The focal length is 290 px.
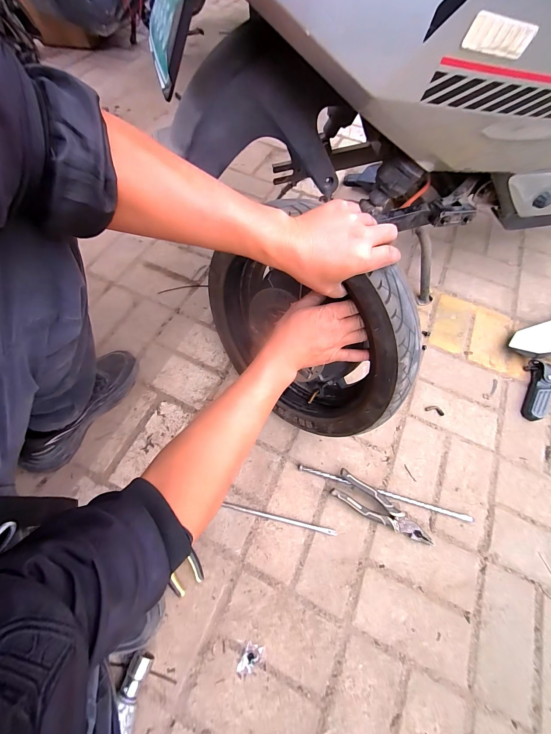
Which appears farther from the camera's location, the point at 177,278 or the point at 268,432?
the point at 177,278

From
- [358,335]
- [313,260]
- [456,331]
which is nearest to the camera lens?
[313,260]

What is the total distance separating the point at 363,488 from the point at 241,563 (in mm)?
257

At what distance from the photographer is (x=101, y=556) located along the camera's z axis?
204 millimetres

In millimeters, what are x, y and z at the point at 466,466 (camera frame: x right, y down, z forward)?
(391, 201, 609)

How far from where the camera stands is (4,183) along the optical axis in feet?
0.567

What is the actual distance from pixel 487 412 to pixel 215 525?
62.5 centimetres

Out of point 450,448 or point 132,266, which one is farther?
point 132,266

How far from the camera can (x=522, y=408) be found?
66.0 centimetres

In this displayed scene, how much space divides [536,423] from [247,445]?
2.272 ft

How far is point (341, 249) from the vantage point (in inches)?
11.28

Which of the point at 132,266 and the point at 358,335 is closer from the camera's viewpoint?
the point at 358,335

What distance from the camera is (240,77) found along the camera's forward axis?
1.097 ft

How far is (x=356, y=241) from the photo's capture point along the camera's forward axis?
287 millimetres

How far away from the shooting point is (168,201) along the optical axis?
239mm

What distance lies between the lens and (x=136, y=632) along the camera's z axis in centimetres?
43.8

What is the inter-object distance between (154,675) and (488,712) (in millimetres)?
505

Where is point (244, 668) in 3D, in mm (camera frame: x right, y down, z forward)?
(-48, 460, 464)

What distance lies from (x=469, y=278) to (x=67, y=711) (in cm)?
101.9

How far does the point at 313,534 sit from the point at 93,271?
2.669 feet

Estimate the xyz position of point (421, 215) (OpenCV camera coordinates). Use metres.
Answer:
(0.273, -0.286, 0.534)

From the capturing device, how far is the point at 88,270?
744 mm

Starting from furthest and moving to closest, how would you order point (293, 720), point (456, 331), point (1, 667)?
point (456, 331) > point (293, 720) > point (1, 667)
